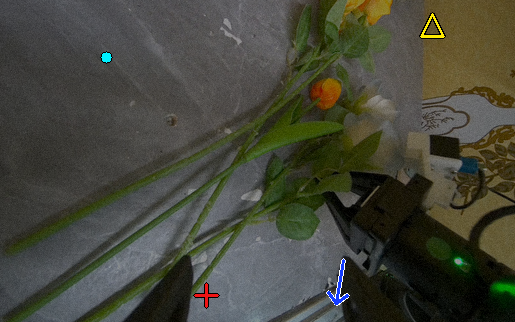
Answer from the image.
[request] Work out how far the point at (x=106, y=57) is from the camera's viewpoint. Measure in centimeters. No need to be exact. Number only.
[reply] 14
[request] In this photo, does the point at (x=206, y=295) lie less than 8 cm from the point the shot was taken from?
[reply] No.
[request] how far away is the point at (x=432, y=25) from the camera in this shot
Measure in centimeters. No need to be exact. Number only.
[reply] 61
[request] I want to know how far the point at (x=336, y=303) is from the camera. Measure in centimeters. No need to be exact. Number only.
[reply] 32
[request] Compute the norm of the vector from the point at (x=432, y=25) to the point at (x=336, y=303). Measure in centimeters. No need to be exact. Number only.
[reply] 77
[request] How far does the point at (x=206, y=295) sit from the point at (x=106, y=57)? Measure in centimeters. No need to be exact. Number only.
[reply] 19
